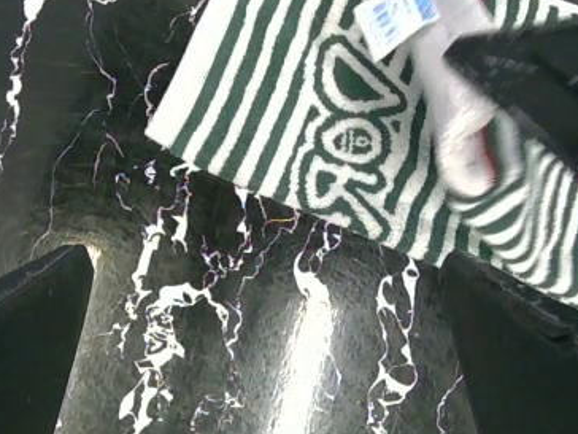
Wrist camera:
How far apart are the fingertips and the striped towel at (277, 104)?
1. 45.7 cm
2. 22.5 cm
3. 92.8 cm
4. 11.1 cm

2.

